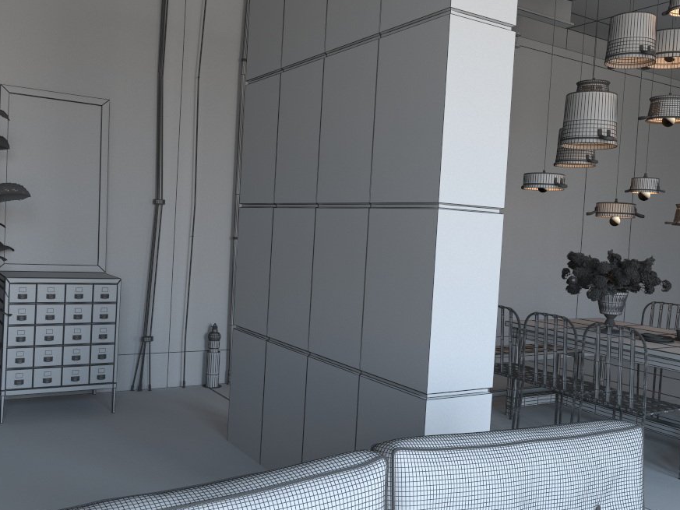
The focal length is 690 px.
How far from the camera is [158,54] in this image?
5.87 meters

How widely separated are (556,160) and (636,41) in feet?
3.85

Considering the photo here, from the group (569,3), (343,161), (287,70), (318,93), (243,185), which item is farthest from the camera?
(569,3)

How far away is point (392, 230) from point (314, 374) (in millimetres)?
1024

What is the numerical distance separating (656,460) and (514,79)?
4.80 metres

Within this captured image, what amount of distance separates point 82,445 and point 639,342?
3.88 m

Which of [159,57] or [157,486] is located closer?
[157,486]

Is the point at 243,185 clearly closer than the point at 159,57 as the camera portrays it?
Yes

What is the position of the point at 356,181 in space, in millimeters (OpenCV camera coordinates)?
(82, -371, 3463)

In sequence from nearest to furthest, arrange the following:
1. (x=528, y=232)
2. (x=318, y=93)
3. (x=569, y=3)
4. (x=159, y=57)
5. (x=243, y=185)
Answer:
(x=318, y=93) → (x=243, y=185) → (x=159, y=57) → (x=569, y=3) → (x=528, y=232)

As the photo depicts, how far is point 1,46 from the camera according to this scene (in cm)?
522

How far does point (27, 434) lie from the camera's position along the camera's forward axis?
4.57 m

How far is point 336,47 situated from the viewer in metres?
3.66

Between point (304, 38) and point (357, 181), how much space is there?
1.05m

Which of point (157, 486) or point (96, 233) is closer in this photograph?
point (157, 486)

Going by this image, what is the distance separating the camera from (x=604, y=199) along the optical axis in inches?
361

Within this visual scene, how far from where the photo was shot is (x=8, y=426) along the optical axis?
15.5 ft

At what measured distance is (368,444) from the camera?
3315 millimetres

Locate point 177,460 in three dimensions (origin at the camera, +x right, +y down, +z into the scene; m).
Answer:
(-1.01, 1.27, 4.25)

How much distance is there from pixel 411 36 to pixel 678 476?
11.1ft

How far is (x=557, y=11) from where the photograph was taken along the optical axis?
24.8 feet

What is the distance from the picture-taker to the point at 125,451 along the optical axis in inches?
171

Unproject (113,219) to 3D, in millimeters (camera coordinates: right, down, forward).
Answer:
(-1900, -294, 5753)
